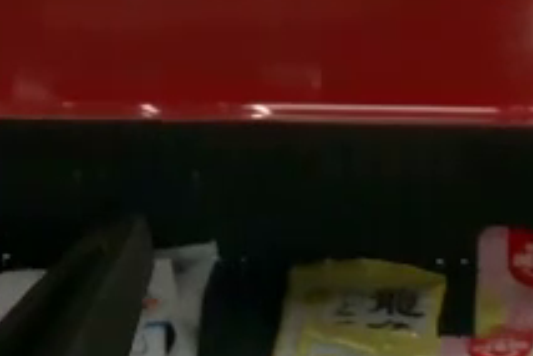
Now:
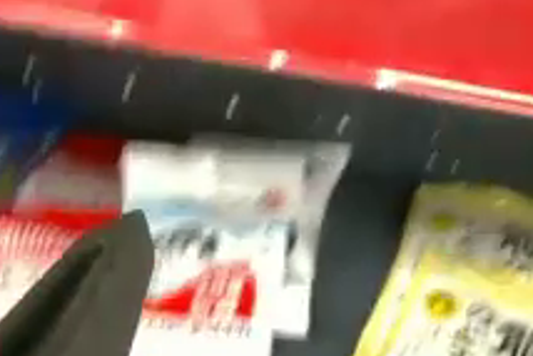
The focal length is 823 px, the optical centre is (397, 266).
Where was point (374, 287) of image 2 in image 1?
out of view
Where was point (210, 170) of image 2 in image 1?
hidden
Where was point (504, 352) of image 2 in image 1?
out of view
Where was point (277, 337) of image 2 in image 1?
out of view
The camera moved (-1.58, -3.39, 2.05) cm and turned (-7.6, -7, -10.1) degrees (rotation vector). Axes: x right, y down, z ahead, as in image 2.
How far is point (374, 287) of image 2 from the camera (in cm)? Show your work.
Match in image 1: out of view, so can't triangulate
Depth by eye: about 65.2 cm
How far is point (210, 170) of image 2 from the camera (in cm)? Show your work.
Match in image 1: hidden, so can't triangulate
Depth by eye: about 63.9 cm
